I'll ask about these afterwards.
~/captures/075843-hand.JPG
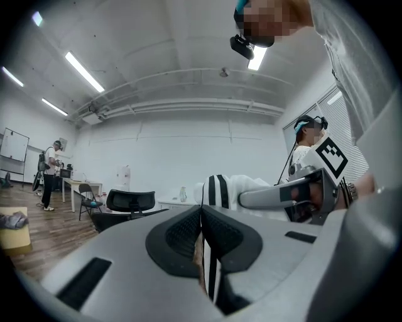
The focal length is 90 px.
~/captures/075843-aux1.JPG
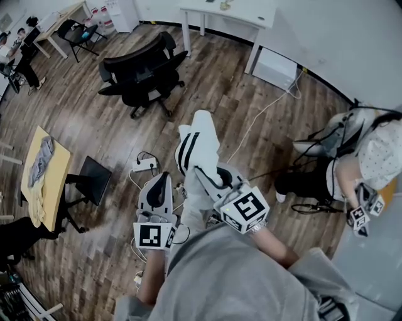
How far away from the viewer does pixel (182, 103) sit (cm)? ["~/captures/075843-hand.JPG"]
194cm
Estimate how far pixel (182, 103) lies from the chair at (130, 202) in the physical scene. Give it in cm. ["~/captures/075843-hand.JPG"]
212cm
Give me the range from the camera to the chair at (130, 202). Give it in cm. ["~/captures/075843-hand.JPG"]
49cm
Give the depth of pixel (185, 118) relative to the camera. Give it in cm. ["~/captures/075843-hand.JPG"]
239cm
